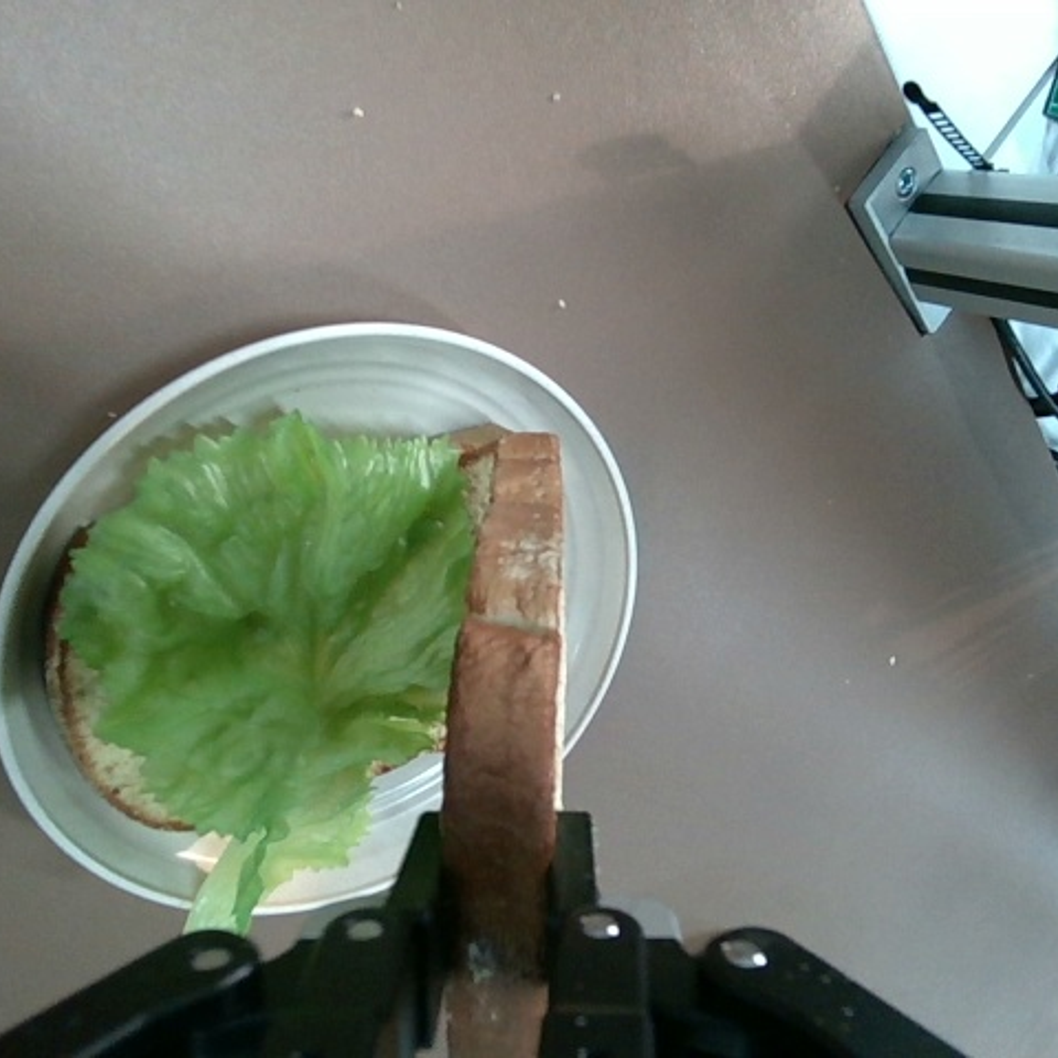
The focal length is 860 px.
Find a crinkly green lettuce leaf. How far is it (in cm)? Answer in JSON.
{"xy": [267, 607], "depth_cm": 22.1}
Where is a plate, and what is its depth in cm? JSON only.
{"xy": [355, 375], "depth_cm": 24.2}
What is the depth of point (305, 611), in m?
0.222
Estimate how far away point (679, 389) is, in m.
0.328
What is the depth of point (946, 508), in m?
0.458
